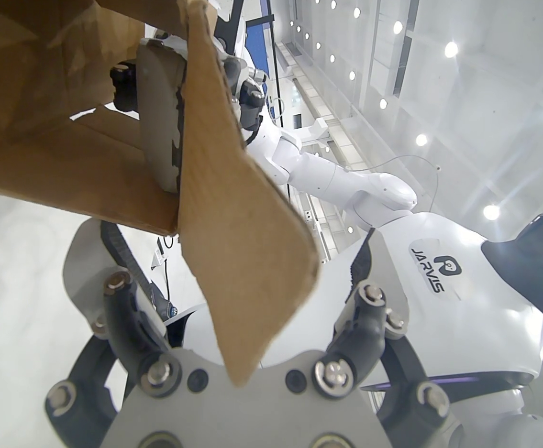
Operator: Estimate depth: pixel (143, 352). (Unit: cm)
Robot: The camera is 6cm from pixel (143, 352).
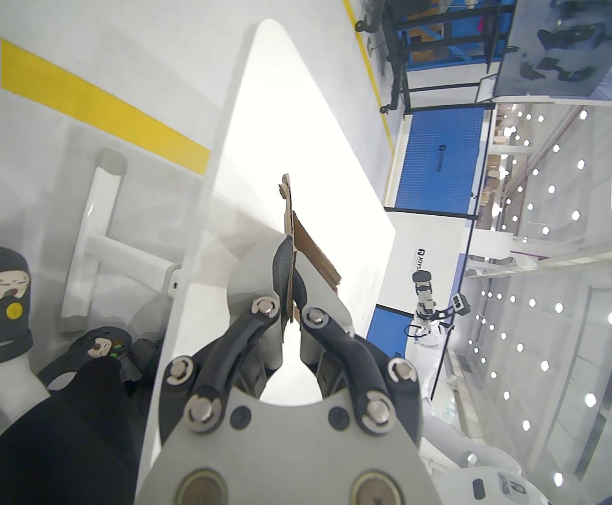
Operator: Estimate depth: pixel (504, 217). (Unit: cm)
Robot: The camera is 404cm from pixel (504, 217).
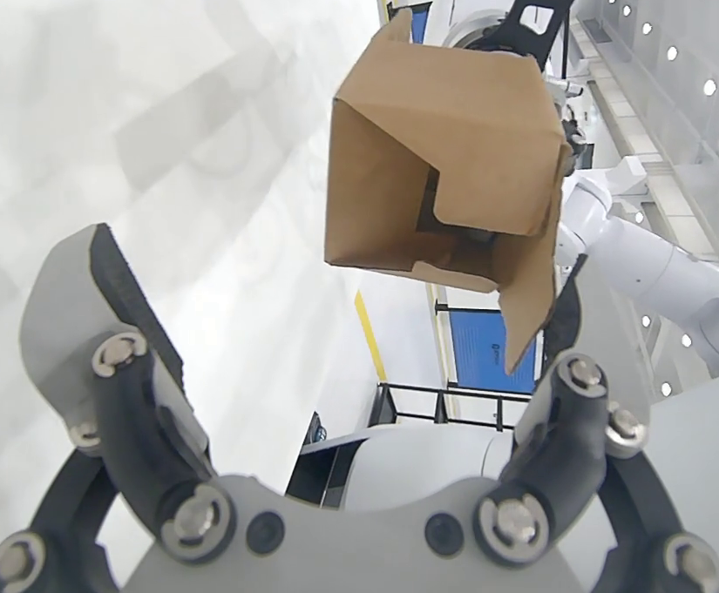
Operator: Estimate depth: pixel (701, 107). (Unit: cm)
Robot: The camera is 468cm from pixel (701, 107).
